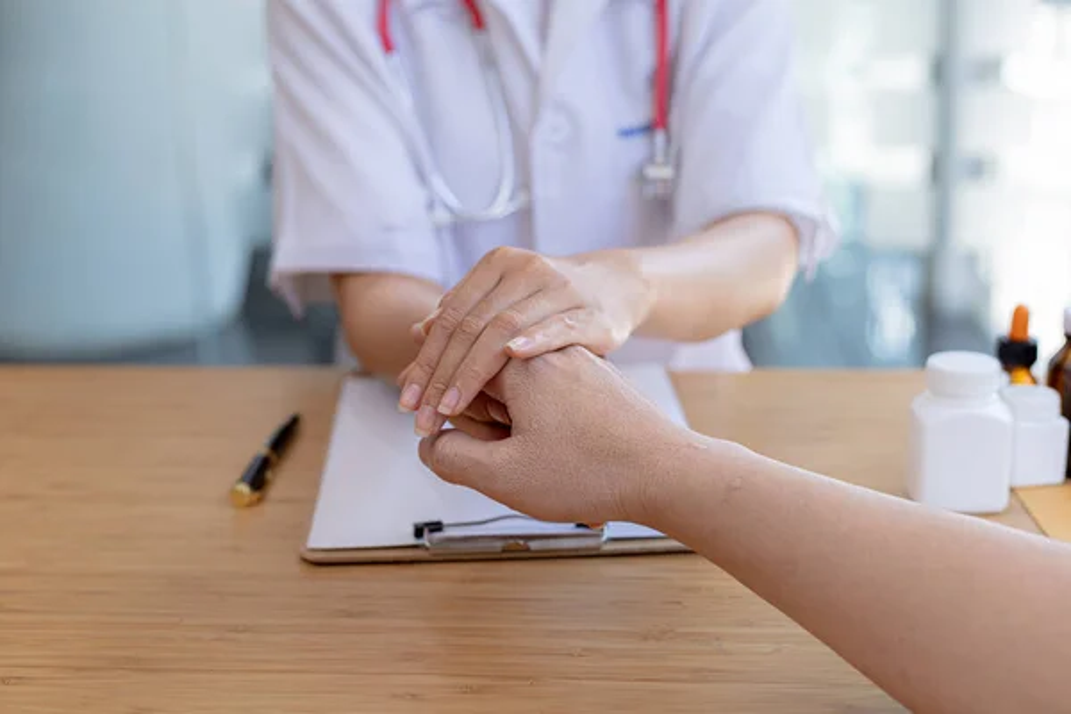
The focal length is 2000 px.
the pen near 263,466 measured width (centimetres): 1.3
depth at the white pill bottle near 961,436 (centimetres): 120.8
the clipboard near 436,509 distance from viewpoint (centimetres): 121.9
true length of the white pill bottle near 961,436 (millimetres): 96
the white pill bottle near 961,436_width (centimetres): 6.2
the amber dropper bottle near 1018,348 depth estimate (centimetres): 127.6
